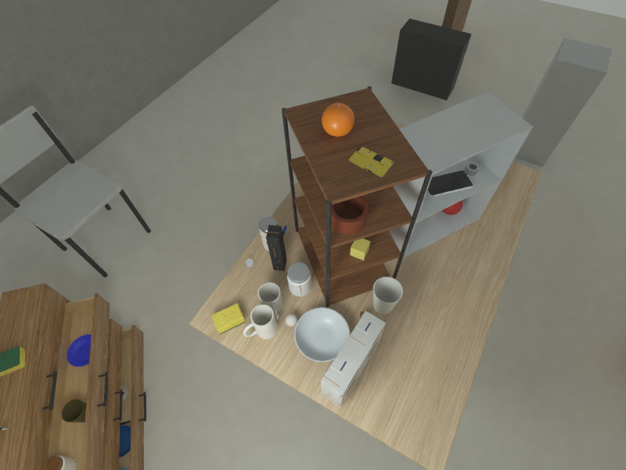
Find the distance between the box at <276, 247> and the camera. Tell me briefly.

About 116 cm.

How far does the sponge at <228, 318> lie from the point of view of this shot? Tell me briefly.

Roughly 116 cm from the viewpoint.

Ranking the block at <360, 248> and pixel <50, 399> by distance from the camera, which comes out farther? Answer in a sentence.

Pixel <50, 399> is further away.

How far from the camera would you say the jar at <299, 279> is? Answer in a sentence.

I'd say 115 cm.

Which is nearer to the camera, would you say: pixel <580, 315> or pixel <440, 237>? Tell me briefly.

pixel <440, 237>

